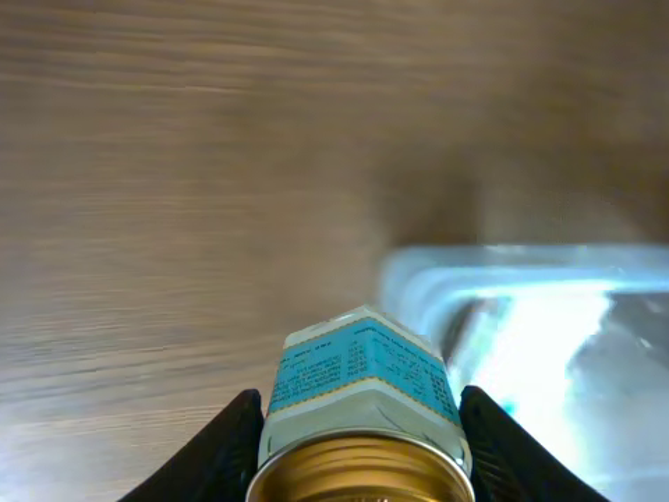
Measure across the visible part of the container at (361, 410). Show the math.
Real size: about 3.8 cm
Edge pixels: (269, 404), (455, 404)
Apparent size = 455 - 269 = 186 px
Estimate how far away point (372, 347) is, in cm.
9.5
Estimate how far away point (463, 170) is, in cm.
26.5
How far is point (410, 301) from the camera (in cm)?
27.6
